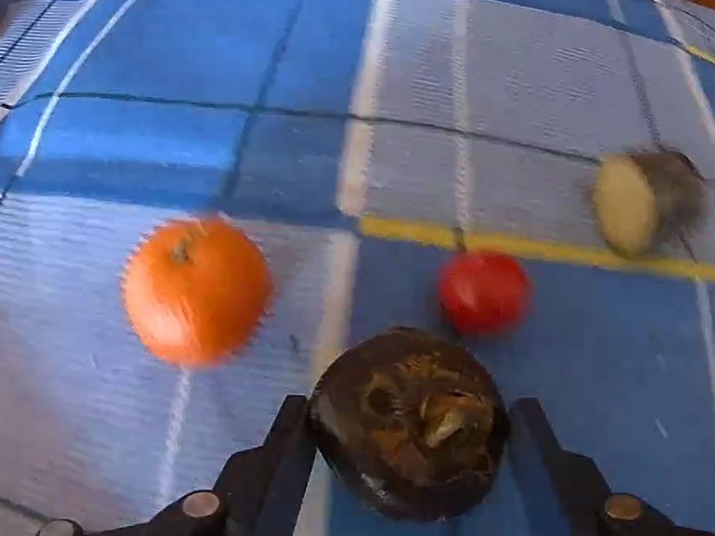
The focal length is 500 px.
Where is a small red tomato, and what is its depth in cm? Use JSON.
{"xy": [483, 287], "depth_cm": 13.7}
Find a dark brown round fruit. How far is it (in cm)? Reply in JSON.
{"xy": [406, 413], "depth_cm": 10.5}
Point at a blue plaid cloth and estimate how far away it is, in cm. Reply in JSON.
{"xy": [379, 107], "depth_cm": 18.8}
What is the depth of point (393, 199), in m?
0.17
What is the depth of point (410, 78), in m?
0.20
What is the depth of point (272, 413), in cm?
13.0
